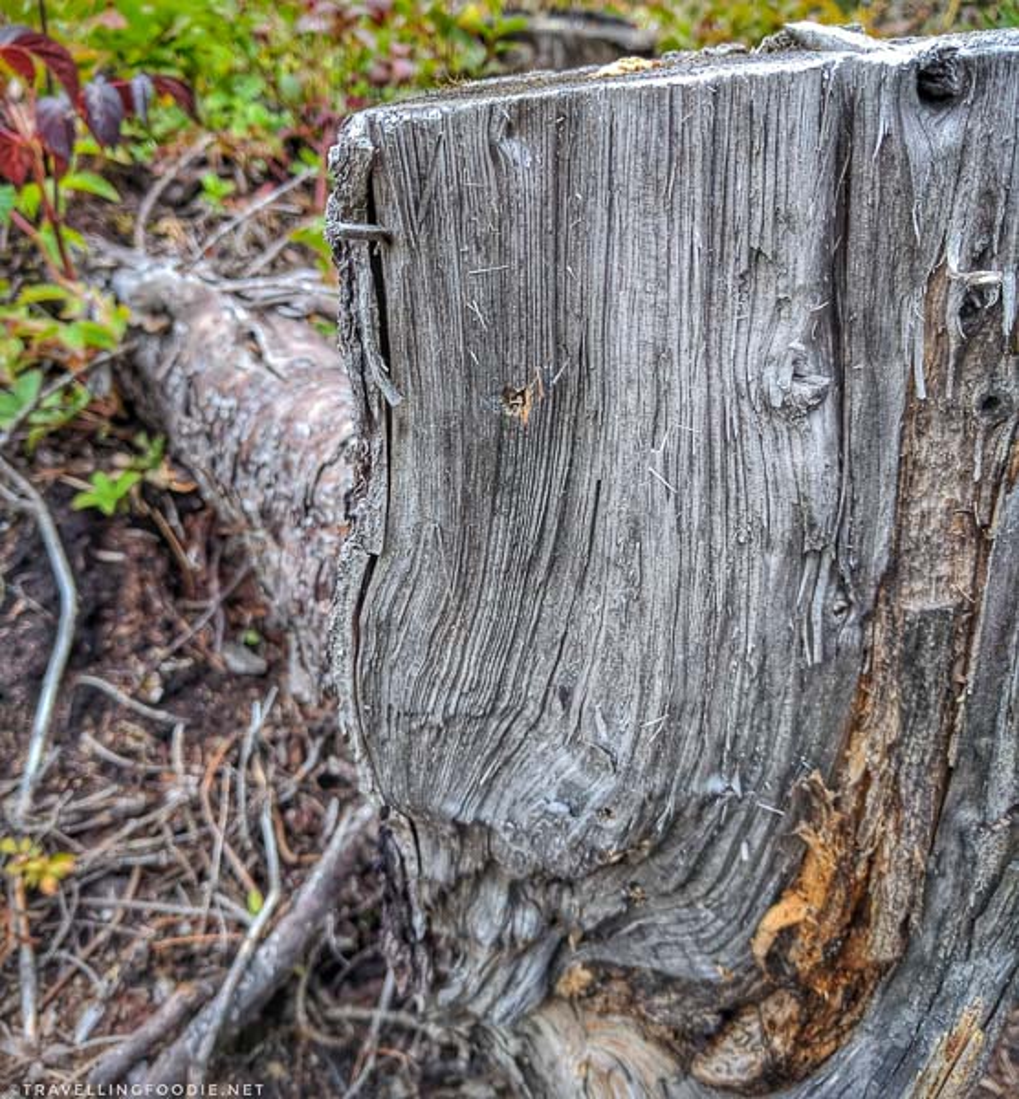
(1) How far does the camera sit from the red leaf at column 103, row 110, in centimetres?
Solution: 96.5cm.
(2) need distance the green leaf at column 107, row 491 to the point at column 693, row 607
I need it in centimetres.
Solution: 55.4cm.
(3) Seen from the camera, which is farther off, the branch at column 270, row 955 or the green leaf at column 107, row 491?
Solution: The green leaf.
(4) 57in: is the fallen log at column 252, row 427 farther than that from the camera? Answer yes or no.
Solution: No.
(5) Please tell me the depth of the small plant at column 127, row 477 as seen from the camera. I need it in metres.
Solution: 1.006m.
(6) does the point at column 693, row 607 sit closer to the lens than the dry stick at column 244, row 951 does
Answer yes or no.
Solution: Yes.
